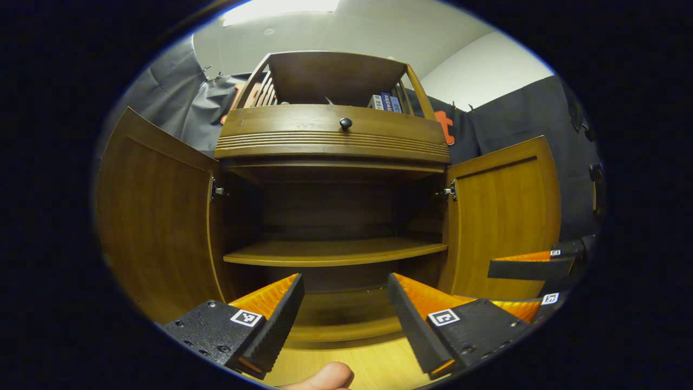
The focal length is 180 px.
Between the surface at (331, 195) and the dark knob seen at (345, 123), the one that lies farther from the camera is the surface at (331, 195).
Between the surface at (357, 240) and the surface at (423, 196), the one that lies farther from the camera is the surface at (357, 240).
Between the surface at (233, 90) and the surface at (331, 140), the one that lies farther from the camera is the surface at (233, 90).
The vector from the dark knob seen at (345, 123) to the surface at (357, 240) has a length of 396 millimetres.
